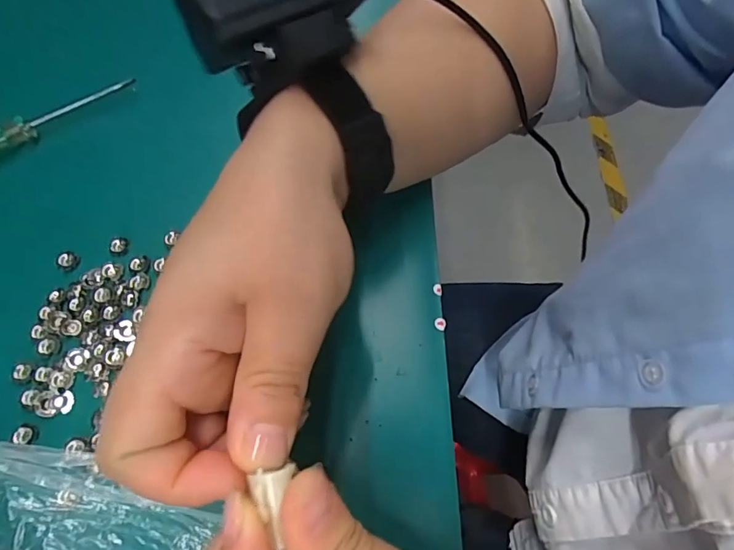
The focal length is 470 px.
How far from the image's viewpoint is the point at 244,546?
0.120 metres

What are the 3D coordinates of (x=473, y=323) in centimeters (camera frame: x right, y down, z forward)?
(10.0, 4.6, 44.3)

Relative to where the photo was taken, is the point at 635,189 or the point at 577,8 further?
the point at 635,189

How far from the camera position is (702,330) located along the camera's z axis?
0.170 m

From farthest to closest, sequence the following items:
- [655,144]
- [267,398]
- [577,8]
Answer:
[655,144] → [577,8] → [267,398]

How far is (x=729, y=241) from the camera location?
0.528 ft

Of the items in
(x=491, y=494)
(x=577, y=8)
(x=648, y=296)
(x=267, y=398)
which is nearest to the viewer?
(x=267, y=398)

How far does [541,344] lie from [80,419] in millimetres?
240

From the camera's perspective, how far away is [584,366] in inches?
9.05

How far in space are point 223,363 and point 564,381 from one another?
0.177 metres

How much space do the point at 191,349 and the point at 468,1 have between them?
0.228m

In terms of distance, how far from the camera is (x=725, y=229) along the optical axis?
16.3 cm

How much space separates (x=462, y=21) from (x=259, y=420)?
0.187 metres

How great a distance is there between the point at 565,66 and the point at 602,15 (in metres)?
0.032

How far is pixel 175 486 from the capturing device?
0.134 meters

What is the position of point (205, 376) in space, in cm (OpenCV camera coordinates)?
(-4.9, 3.0, 14.2)

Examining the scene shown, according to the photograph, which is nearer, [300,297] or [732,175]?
[300,297]

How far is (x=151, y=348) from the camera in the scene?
0.132 metres

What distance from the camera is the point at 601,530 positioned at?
0.773ft

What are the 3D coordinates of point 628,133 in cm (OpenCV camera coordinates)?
(16.6, -9.0, 30.0)

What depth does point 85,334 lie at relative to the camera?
0.221 meters

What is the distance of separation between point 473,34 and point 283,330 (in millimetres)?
162
